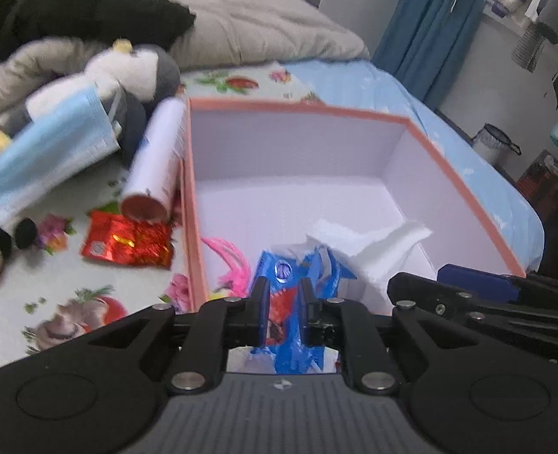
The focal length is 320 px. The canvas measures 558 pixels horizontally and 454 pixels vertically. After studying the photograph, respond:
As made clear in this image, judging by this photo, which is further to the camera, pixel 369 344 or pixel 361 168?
pixel 361 168

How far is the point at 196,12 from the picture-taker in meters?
0.56

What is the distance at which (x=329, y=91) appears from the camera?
670mm

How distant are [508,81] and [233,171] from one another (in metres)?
2.15

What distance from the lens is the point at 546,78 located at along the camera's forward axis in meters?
1.33

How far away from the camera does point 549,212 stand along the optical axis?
3.923ft

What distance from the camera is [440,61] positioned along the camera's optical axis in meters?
1.82

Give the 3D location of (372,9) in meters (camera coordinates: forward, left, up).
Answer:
(1.779, -0.642, 1.481)

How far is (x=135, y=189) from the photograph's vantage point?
1.022 feet

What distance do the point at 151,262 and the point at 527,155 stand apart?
228.7 cm

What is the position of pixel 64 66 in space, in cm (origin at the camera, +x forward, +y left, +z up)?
(42.8, 38.6, 28.0)

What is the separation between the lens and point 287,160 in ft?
1.40

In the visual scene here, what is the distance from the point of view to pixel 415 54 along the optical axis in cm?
189.8

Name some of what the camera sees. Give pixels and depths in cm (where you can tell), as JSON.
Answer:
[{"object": "bed", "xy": [70, 327], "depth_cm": 25.3}, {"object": "grey-white plush", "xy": [130, 73], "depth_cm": 37.7}, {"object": "blue snack packet", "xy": [298, 276]}]

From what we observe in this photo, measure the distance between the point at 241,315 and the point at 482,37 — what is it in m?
2.44

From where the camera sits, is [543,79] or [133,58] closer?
[133,58]

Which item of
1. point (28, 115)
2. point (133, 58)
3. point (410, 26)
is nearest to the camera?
point (28, 115)

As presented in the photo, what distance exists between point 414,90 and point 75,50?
2220 mm
